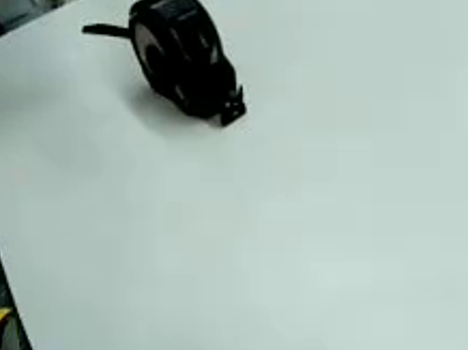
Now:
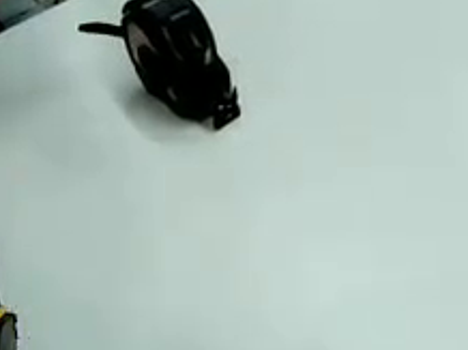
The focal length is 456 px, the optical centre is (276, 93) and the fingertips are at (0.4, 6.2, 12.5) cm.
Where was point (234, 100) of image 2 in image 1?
[240, 98]
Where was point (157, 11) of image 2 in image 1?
[165, 12]
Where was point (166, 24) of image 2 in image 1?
[174, 25]
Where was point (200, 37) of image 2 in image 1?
[207, 37]
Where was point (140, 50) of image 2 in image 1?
[148, 50]
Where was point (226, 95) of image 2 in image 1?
[232, 93]
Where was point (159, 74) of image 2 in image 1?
[167, 73]
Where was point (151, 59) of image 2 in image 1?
[158, 59]
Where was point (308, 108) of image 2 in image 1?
[311, 106]
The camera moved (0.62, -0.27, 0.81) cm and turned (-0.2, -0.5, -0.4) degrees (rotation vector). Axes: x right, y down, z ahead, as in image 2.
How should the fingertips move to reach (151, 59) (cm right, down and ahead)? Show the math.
Same point in image 1: (158, 59)
Lens distortion: too large to triangulate
Estimated depth ≈ 33.6 cm
Right of the camera ≈ -9.5 cm
Down from the camera ≈ -2.6 cm
From the fingertips = (right, down, depth) - fingertips = (-9.5, -2.6, 33.6) - (0.4, 6.2, 12.5) = (-9.9, -8.8, 21.1) cm
Between the fingers? no
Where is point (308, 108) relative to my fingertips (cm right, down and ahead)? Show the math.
Same point in image 1: (311, 106)
Lens distortion: small
Without the rotation = (311, 106) rotated by (0.2, 0.5, 0.4) degrees = (315, 105)
Disparity in x = 315 - 308 = 7 px, too small to triangulate
Estimated depth ≈ 32.9 cm
Right of the camera = (x - centre x) * depth / focal length = (308 - 276) * 32.9 / 456 = 2.3 cm
Down from the camera = (y - centre y) * depth / focal length = (108 - 93) * 32.9 / 456 = 1.1 cm
From the fingertips = (right, down, depth) - fingertips = (2.3, 1.1, 32.9) - (0.4, 6.2, 12.5) = (1.9, -5.1, 20.4) cm
Between the fingers? no
